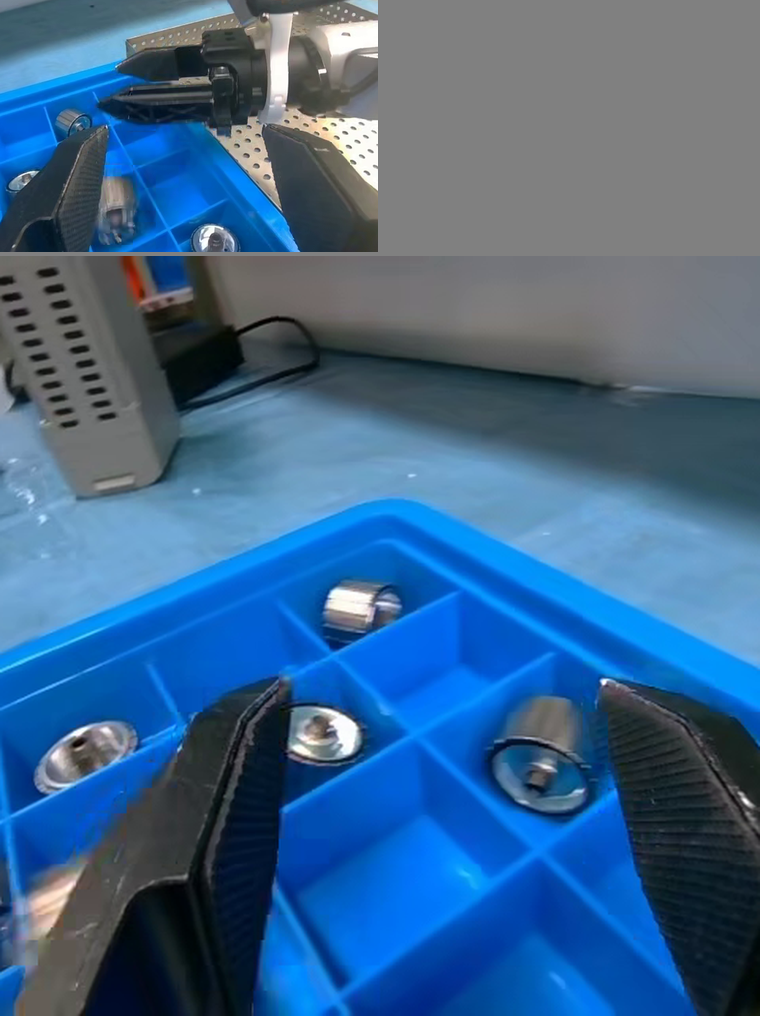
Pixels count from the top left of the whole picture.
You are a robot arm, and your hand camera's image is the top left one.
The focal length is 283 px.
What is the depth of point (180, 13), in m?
0.52
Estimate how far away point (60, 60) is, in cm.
41.0
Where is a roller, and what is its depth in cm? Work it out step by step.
Pixel: (115, 201)
Edge pixels: (114, 244), (120, 176)
Apparent span = √((120 - 114)² + (244 - 176)²) = 68 px
Real span ≈ 4.9 cm
Depth = focal length × real span / apparent span = 283 × 4.9 / 68 = 20.4 cm
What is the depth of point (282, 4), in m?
0.13
